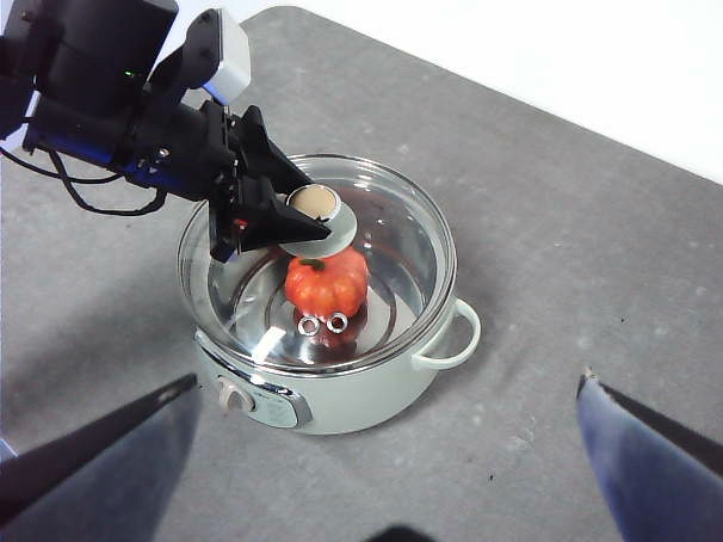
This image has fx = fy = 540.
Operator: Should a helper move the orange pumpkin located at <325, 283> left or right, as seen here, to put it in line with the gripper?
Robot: right
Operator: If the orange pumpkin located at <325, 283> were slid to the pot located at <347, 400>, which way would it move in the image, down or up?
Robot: down
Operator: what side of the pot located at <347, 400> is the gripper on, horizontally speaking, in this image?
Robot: right
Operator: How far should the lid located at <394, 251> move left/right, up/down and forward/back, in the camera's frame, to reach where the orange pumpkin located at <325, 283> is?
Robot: left 0.064 m, down 0.034 m and back 0.068 m
